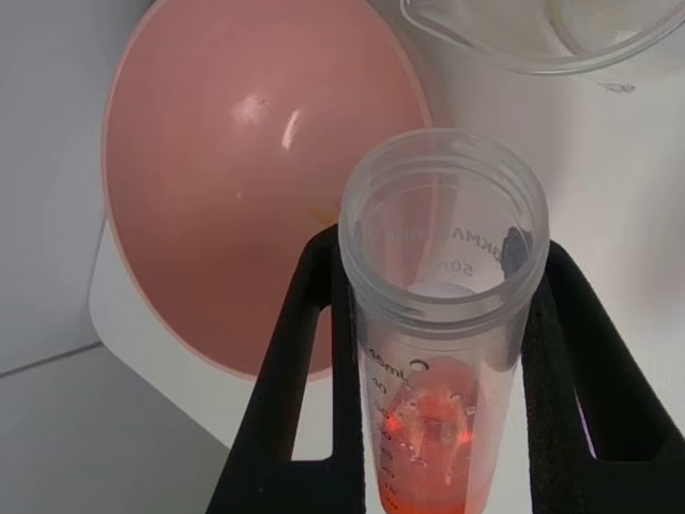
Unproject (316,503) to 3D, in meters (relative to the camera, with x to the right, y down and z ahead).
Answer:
(-0.003, 0.027, 0.074)

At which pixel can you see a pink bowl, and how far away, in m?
(230, 162), 0.311 m

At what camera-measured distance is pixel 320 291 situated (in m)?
0.12

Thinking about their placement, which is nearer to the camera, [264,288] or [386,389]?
[386,389]

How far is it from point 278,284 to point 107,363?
208 millimetres

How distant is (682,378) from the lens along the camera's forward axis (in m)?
0.26

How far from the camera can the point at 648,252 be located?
0.26 m

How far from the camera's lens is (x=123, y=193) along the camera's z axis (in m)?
0.29

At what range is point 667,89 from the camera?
24.2 cm

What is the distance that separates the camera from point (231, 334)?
0.28 meters

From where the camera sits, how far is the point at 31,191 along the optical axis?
346 mm

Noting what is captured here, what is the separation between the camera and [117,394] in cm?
48.7

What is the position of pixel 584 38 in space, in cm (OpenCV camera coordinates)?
(8.9, -8.0, 24.9)

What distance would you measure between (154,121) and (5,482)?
0.905 feet

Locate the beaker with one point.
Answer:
(584,0)

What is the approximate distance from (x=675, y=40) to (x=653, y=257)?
3.06 inches

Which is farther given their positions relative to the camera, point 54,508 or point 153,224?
point 54,508

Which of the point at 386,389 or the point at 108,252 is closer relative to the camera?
the point at 386,389

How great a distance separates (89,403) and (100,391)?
0.01 metres
